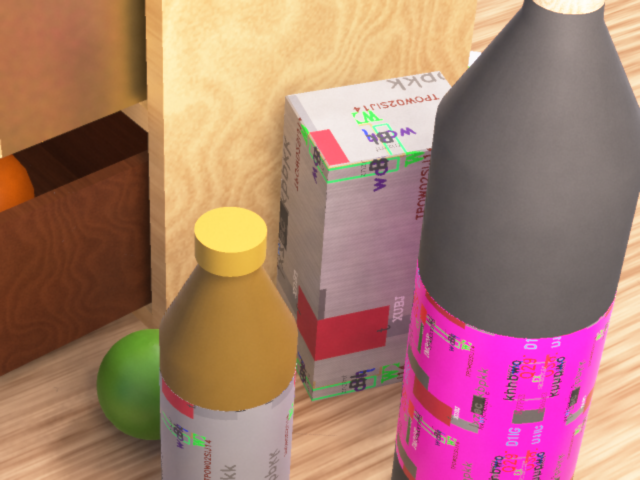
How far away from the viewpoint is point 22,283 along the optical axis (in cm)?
78.5

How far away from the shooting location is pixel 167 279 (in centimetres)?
82.4

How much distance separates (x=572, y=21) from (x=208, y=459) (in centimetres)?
25.2

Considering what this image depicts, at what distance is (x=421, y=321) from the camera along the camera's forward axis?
0.680m

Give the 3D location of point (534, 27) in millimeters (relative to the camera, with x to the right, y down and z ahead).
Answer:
(82, -81, 589)

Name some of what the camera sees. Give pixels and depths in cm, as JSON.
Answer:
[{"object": "box", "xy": [354, 226], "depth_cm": 75.7}]

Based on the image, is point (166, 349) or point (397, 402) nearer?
point (166, 349)

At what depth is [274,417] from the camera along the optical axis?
679 millimetres

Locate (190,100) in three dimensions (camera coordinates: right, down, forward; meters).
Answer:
(-0.064, -0.069, 0.763)

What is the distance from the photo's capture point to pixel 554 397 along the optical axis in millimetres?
674

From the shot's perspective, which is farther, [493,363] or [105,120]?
[105,120]

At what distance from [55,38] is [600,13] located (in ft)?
0.860

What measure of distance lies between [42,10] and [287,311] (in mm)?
178

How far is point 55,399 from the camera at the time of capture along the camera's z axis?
0.819 metres

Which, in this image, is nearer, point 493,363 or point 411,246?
point 493,363

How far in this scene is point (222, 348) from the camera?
0.648 m

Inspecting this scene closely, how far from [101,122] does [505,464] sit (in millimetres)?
330

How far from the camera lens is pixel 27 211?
2.499ft
